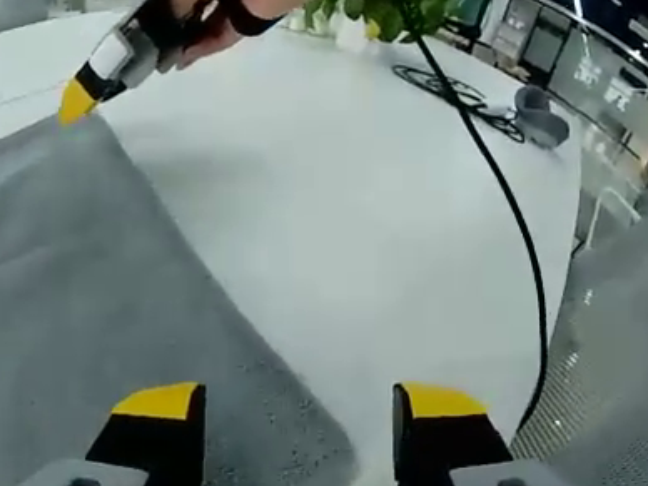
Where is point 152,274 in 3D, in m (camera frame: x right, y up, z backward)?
(-0.096, -0.019, -0.184)

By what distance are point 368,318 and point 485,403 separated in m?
0.09

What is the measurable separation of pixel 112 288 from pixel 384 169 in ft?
0.87

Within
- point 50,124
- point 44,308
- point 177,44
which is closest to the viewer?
point 44,308

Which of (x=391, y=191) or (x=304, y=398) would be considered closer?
(x=304, y=398)

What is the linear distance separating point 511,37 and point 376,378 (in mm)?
6591

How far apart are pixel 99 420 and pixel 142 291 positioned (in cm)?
7.6

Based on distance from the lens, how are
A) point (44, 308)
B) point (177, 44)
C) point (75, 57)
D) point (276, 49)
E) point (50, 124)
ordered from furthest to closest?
point (276, 49), point (75, 57), point (50, 124), point (177, 44), point (44, 308)

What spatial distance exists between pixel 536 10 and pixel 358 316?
21.739 ft

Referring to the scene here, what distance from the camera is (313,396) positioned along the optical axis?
0.16 meters

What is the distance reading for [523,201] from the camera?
39.1cm

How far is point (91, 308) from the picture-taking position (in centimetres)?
15.6

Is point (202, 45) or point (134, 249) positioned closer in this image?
point (134, 249)

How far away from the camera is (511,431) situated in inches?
6.48

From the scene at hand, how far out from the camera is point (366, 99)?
0.49 meters

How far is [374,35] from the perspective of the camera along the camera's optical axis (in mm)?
672

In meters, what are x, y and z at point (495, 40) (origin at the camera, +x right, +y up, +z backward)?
(3.037, 3.476, -4.930)

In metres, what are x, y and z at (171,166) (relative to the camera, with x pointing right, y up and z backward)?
(-0.121, 0.060, -0.259)

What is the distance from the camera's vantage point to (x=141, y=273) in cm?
18.1

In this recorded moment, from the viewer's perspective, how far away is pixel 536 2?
4099 mm

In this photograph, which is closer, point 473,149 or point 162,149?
point 162,149

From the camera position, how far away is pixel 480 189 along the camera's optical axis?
373mm

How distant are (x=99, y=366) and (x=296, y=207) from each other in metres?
0.17
